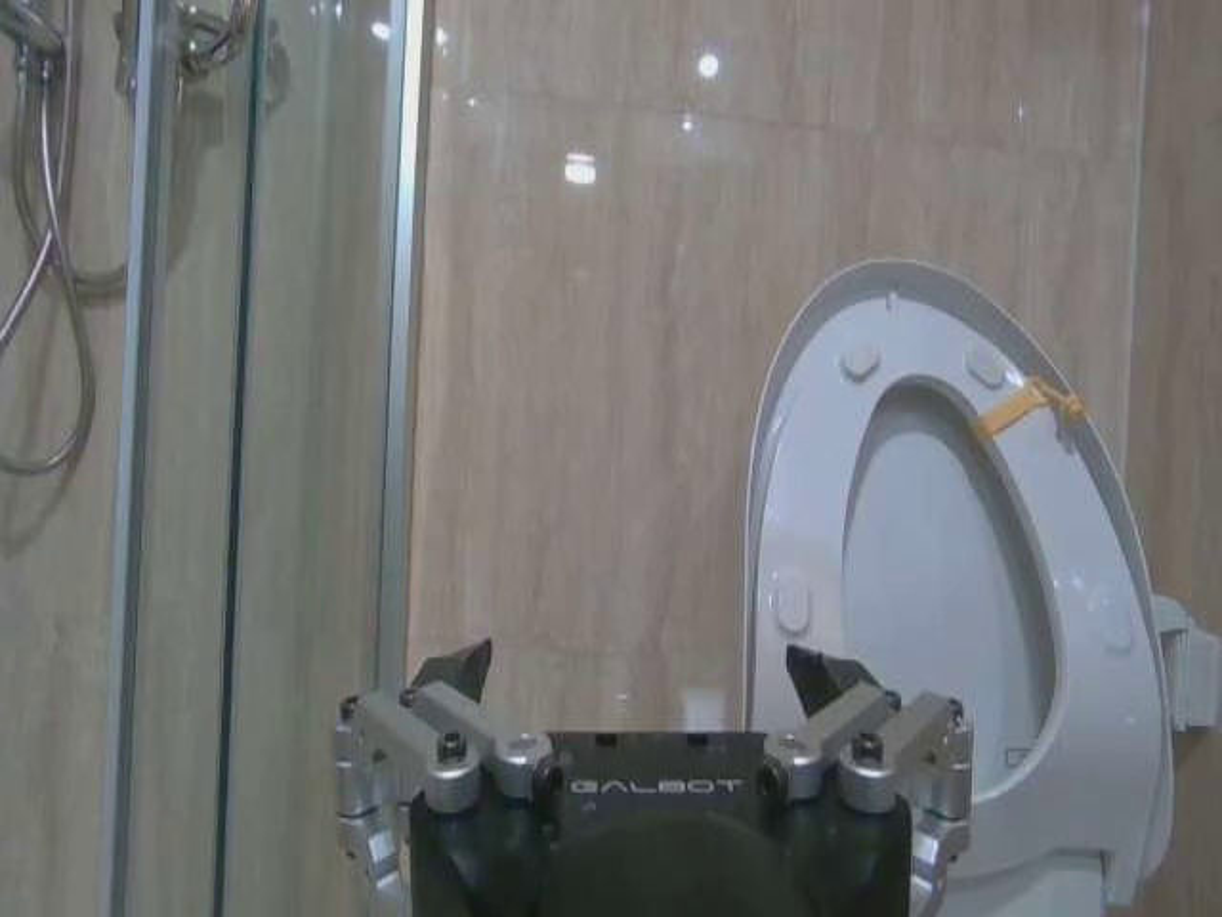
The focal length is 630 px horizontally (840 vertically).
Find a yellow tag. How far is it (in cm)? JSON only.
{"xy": [1037, 392], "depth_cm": 62.1}
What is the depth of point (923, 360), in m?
0.63
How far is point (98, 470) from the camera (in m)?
0.85
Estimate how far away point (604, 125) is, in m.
0.88
